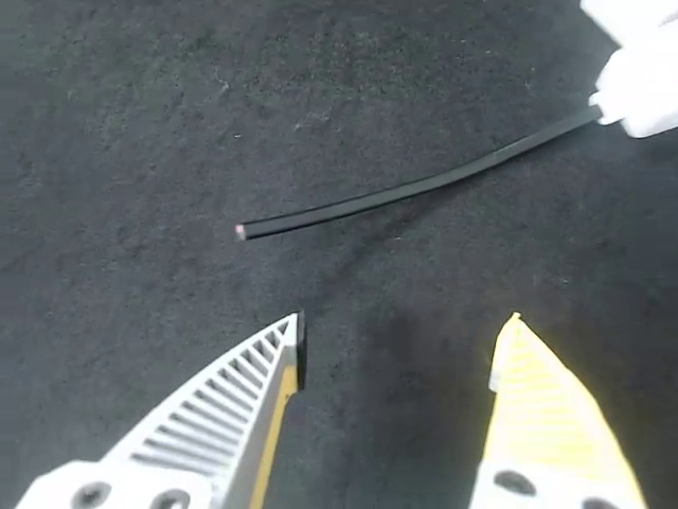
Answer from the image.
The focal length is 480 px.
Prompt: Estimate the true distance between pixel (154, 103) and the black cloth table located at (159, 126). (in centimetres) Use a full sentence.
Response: The straight-line distance between pixel (154, 103) and the black cloth table located at (159, 126) is 1.1 centimetres.

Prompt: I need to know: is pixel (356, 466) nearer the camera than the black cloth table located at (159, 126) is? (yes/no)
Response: yes

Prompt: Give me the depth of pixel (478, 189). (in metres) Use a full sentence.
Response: From where the picture was taken, pixel (478, 189) is about 0.168 metres away.

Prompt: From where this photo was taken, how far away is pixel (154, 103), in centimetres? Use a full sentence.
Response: In this image, the depth of pixel (154, 103) is roughly 19.6 centimetres.

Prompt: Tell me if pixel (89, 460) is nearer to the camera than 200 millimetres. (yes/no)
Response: yes

